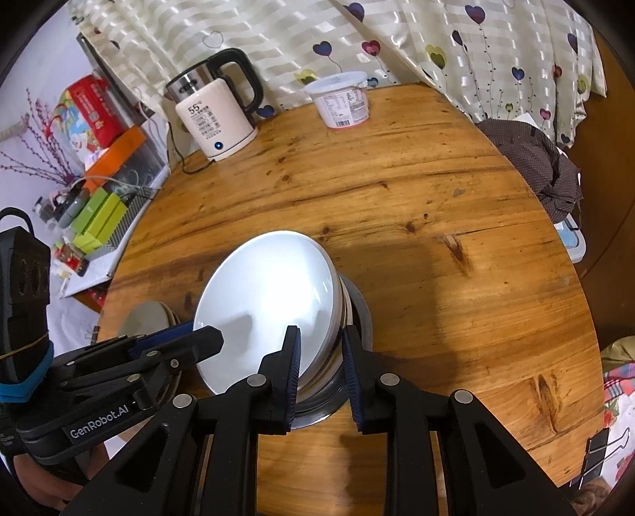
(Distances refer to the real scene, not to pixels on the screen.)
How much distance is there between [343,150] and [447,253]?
0.23 meters

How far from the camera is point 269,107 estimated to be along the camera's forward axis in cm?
54.4

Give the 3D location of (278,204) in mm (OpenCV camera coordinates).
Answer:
(-52, -88, 319)

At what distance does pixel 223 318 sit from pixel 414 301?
6.02 inches

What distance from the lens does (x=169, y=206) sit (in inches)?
18.76

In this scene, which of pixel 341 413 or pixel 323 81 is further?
pixel 323 81

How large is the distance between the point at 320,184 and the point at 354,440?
293 millimetres

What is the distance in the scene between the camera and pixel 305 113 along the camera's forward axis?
0.50 m

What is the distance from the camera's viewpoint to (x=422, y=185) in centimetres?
25.4

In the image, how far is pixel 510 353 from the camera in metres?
0.14

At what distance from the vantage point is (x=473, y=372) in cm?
14.2

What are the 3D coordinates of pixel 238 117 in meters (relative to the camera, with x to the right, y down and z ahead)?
(-0.176, -0.340, 0.450)

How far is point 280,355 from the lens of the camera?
9.5cm

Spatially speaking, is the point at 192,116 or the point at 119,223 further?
the point at 119,223

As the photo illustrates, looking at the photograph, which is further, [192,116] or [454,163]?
[192,116]

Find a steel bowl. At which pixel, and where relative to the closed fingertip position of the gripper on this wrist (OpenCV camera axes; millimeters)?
(359, 318), offset (27, -5, 27)

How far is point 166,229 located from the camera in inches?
16.34

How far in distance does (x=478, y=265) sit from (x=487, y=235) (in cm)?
3.7
